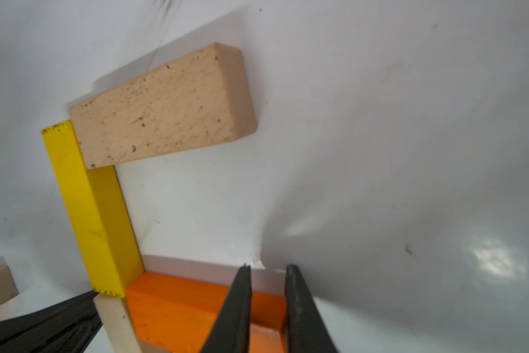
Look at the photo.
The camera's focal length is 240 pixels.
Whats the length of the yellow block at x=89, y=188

8.4 cm

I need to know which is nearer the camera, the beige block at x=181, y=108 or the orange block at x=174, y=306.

The beige block

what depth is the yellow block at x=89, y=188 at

11.7 cm

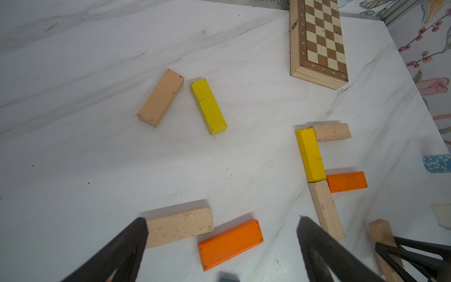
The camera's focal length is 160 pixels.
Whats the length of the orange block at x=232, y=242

8.7 cm

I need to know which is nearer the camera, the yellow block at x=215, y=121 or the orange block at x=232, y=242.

The orange block

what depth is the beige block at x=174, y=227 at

20.1 cm

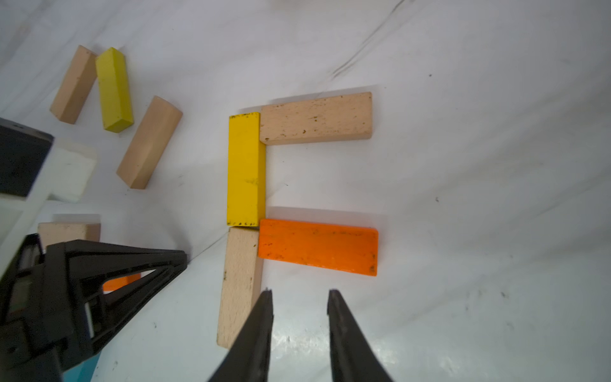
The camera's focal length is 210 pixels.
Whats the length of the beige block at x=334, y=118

8.6 cm

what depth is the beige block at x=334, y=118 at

15.8 cm

